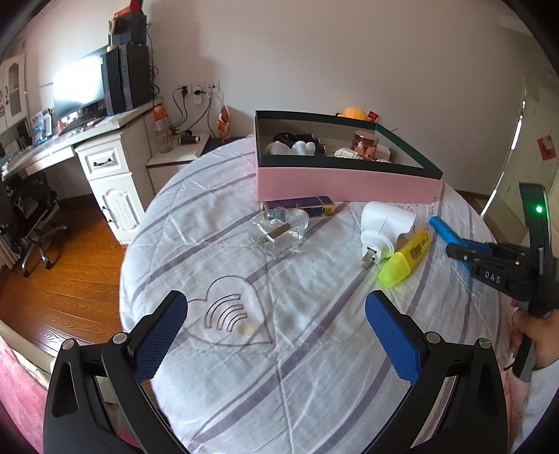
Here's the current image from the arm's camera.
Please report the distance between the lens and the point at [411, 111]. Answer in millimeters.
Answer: 1216
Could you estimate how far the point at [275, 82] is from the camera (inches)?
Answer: 42.4
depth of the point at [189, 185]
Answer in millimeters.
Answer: 270
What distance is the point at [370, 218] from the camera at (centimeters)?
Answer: 19.4
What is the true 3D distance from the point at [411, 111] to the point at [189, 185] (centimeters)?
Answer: 172.0
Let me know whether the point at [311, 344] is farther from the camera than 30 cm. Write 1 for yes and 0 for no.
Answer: 0
